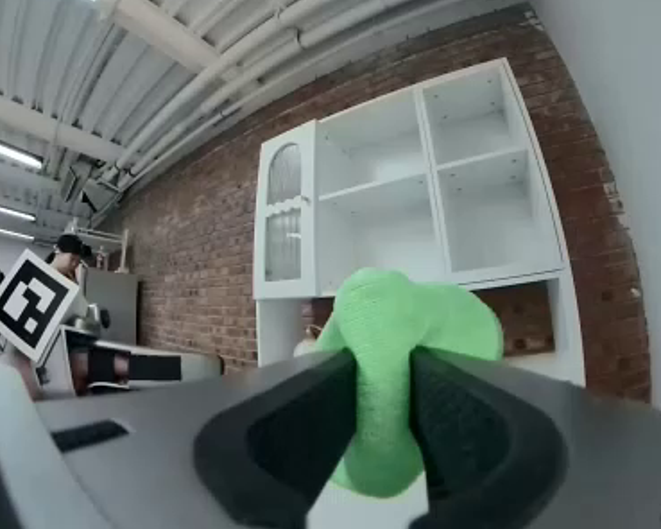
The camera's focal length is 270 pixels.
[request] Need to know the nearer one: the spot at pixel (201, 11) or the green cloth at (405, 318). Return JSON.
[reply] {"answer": "green cloth at (405, 318)"}
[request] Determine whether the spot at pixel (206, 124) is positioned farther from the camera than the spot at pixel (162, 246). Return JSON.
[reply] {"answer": false}
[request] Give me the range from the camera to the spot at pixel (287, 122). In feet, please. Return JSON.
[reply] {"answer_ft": 5.2}
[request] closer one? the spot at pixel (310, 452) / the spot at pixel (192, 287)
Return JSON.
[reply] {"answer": "spot at pixel (310, 452)"}
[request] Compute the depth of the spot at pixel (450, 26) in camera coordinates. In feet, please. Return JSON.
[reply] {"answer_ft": 3.2}
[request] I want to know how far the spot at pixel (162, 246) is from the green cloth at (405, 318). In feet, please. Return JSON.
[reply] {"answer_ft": 9.2}
